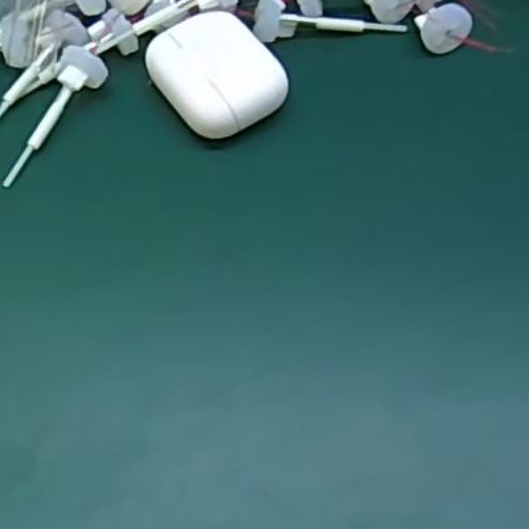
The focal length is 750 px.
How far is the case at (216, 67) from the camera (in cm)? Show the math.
Edges: (175, 24), (255, 123)
Physical span ≈ 5.4 cm
Span in the image = √((255 − 175)² + (123 − 24)²) = 127 px
Depth = focal length × physical span / span in the image = 750 × 5.4 / 127 = 31.9 cm
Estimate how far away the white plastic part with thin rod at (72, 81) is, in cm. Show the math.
Edges: (73, 46), (7, 188)
Physical span ≈ 6.7 cm
Span in the image = √((73 − 7)² + (188 − 46)²) = 157 px
Depth = focal length × physical span / span in the image = 750 × 6.7 / 157 = 32.0 cm
